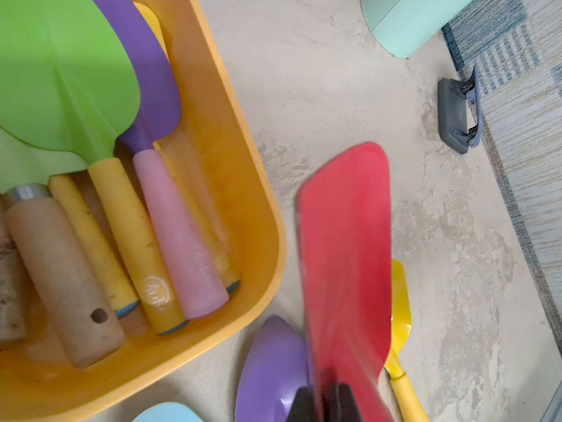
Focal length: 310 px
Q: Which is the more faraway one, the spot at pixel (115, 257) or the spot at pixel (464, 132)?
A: The spot at pixel (464, 132) is deeper.
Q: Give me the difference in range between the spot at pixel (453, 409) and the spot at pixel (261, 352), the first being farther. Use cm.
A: About 8.0 centimeters further away.
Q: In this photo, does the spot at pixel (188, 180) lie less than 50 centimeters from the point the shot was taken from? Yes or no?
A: yes
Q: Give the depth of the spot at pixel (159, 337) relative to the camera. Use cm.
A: Roughly 19.1 centimeters from the viewpoint.
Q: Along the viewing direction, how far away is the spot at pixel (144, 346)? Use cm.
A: Roughly 18.7 centimeters.
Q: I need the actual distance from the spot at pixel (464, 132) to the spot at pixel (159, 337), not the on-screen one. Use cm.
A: Around 44.0 centimeters.
